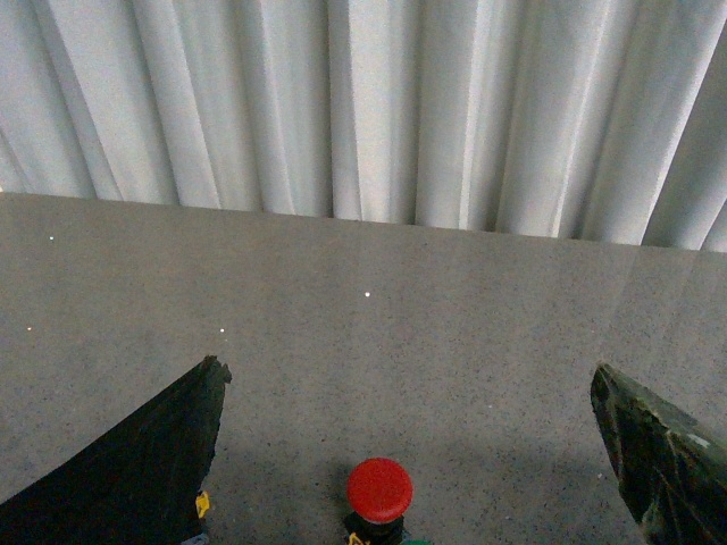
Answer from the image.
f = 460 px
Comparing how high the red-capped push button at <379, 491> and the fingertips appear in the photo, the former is lower.
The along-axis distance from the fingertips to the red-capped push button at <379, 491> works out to 3.3 inches.
